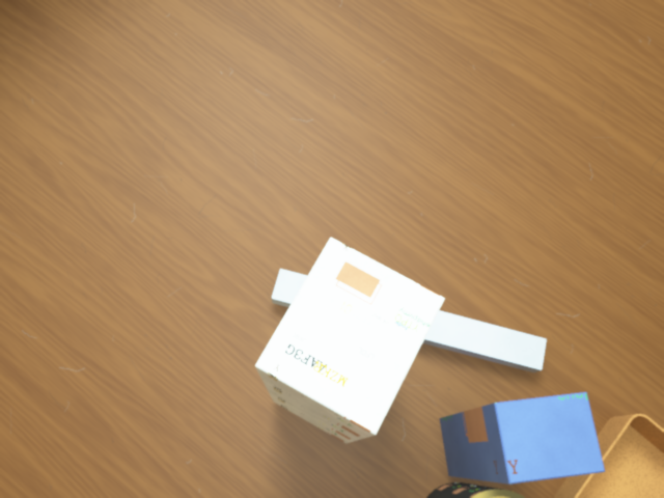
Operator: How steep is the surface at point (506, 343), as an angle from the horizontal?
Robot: Approximately 0 degrees
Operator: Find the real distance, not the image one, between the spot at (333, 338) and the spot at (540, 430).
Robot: Approximately 14.4 centimeters
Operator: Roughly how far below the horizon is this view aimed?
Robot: Approximately 72 degrees
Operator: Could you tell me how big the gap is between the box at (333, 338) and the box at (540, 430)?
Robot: Approximately 5.8 centimeters
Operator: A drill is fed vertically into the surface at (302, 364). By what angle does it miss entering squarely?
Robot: Approximately 0 degrees
